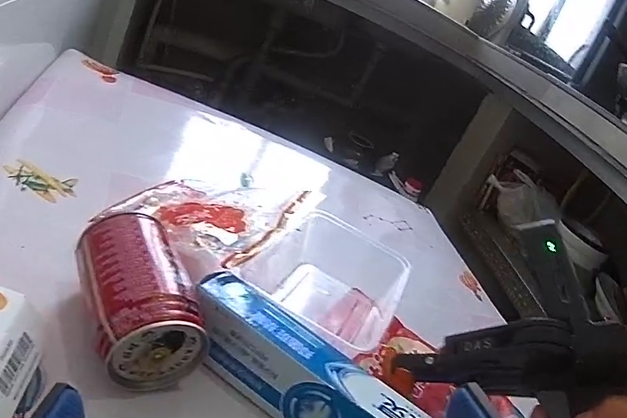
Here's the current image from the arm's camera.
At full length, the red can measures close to 0.106 m.
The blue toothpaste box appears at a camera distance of 0.276 m.
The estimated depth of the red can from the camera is 0.243 m.
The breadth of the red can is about 0.060 m.
